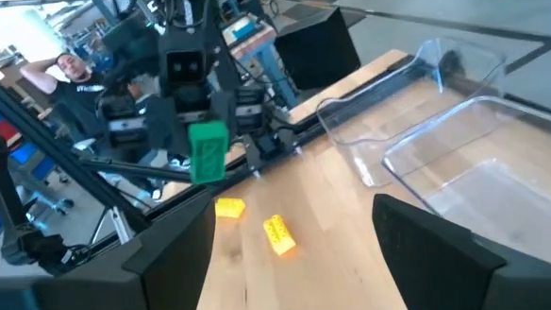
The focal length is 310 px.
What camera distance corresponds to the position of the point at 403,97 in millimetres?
620

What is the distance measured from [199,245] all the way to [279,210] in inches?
18.47

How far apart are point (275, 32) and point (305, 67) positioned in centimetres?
77.4

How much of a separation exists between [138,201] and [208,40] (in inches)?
19.84

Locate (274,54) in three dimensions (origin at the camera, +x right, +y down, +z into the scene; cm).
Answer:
(-1.1, -66.3, 199.9)

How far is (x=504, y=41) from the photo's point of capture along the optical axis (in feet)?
6.339

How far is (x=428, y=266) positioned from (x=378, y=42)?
308.3cm

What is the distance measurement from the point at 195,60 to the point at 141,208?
1.664 ft

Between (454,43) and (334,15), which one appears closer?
(454,43)

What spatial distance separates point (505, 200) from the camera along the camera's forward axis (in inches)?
14.25

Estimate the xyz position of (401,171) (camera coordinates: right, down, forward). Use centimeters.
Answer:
(19.6, 2.6, 47.5)

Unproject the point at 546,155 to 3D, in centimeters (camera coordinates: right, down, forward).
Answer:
(33.6, 0.1, 37.8)

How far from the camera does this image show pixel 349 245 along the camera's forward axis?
425 millimetres

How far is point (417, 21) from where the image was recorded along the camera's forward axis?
2.752 m

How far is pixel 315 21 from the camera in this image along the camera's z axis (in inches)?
91.62

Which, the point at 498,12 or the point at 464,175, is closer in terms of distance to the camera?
the point at 464,175

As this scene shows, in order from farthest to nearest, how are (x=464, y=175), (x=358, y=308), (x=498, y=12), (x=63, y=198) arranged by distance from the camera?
(x=63, y=198), (x=498, y=12), (x=464, y=175), (x=358, y=308)

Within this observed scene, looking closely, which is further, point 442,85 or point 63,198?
point 63,198

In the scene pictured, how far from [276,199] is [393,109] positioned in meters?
0.294

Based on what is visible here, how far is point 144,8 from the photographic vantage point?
37.5 centimetres

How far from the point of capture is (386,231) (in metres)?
0.097

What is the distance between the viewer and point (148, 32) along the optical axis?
0.376m

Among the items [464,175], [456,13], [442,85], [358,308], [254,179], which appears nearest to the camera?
[358,308]
